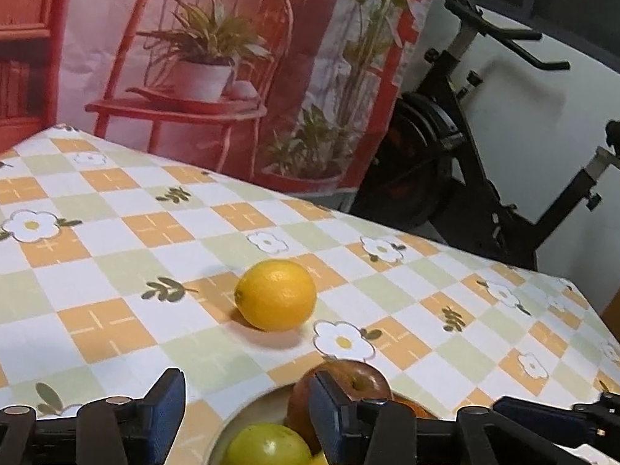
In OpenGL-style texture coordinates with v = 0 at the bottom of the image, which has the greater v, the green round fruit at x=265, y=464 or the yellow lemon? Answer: the yellow lemon
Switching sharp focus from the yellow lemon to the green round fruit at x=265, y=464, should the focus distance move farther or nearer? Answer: nearer
